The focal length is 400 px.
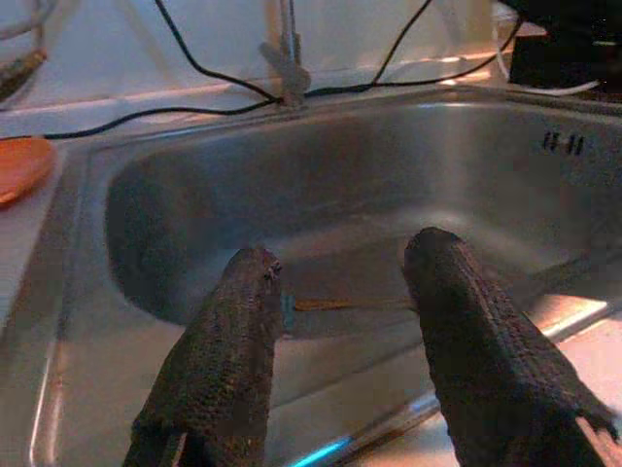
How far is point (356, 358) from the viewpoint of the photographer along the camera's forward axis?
0.136 meters

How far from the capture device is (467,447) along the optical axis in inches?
2.71

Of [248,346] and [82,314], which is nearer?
[248,346]

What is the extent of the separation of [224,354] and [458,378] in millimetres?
42

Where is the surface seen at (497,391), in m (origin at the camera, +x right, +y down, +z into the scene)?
(0.029, 0.024, 0.062)

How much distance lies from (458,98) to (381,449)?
53.3 centimetres

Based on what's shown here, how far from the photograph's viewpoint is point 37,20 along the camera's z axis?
397 mm

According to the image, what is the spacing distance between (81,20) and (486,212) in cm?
53.5

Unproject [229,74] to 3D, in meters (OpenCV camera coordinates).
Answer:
(-0.108, -0.206, 0.503)

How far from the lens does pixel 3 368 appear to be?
14.1 cm

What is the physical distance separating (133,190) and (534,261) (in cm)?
46.0

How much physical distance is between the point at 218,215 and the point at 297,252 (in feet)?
0.393

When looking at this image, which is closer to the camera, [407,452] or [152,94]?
[407,452]

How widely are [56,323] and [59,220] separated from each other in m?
0.128

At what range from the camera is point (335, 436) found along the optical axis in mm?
111

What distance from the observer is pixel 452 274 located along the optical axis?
0.079 metres

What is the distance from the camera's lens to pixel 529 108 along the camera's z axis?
47.6 centimetres

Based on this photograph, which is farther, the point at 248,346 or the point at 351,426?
the point at 351,426

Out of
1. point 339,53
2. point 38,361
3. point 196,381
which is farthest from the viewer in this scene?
point 339,53

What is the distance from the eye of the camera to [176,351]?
0.067 meters

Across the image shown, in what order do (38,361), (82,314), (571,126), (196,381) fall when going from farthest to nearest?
(571,126)
(82,314)
(38,361)
(196,381)

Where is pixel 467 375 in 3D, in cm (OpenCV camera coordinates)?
(2.7, 2.4, 6.9)

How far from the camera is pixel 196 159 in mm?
432
